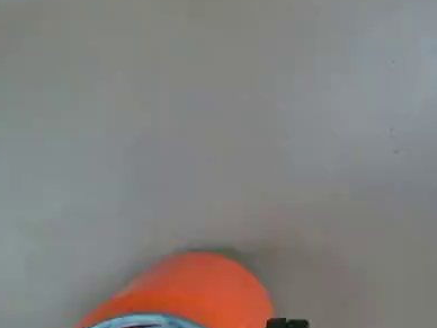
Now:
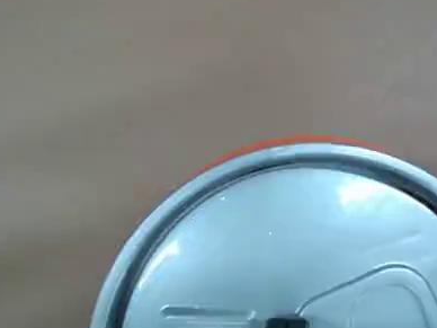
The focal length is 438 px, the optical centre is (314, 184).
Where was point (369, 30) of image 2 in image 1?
[229, 151]
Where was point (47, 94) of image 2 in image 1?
[2, 216]
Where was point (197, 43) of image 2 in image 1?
[105, 171]
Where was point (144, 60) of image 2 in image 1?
[69, 186]
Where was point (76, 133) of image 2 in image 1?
[26, 242]
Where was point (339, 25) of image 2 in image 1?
[206, 149]
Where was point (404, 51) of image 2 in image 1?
[255, 163]
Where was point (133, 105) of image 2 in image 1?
[64, 219]
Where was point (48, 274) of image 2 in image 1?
out of view
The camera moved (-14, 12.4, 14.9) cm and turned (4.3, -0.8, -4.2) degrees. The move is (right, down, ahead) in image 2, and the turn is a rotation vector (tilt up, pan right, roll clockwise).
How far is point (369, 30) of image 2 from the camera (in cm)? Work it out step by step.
In image 1: (229, 151)
Lens distortion: small
Corrected for the turn = (229, 151) rotated by (-4.3, 0.8, 4.2) degrees = (237, 178)
Disparity in y = 178 − 30 = 148 px
Pixels from centre = 178 − 184 = -6 px
Depth = (focal length × move down − pixels from centre × move ahead) / disparity = (438 × 12.4 − (-6) × 14.9) / 148 = (5431.2 − (-89.4)) / 148 = 5520.6 / 148 = 37.3 cm
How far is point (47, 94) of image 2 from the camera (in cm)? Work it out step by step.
In image 1: (2, 216)
Lens distortion: small
Corrected for the turn = (2, 216) rotated by (-4.3, 0.8, 4.2) degrees = (6, 226)
Disparity in y = 226 − 94 = 132 px
Pixels from centre = 226 − 184 = 42 px
Depth = (focal length × move down − pixels from centre × move ahead) / disparity = (438 × 12.4 − 42 × 14.9) / 132 = (5431.2 − 625.8) / 132 = 4805.4 / 132 = 36.4 cm
